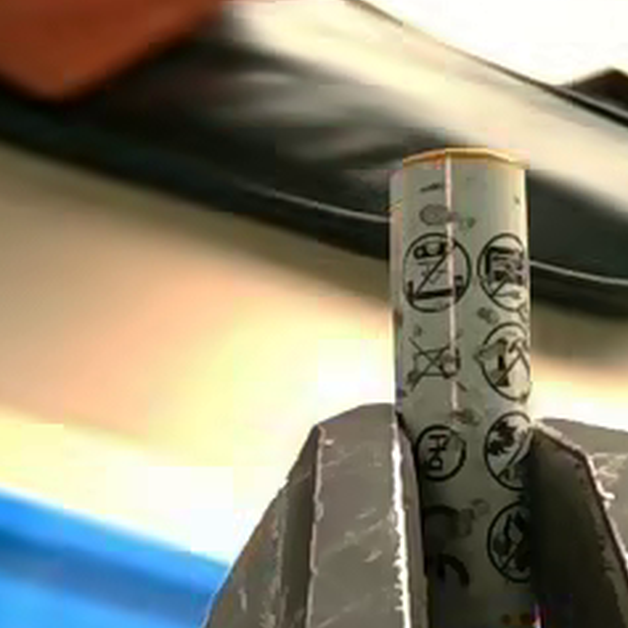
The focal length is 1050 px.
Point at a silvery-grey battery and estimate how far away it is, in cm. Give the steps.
Position in the image: (462, 321)
Edges: (395, 393), (530, 391)
Span in pixels = sqrt((530 - 395)^2 + (393 - 391)^2) = 135 px
Actual span ≈ 1.3 cm
Distance from the camera = focal length * actual span / span in pixels = 1050 * 1.3 / 135 = 10.1 cm
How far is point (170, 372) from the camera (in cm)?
28.8
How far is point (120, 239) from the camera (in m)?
0.32
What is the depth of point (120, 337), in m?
0.29
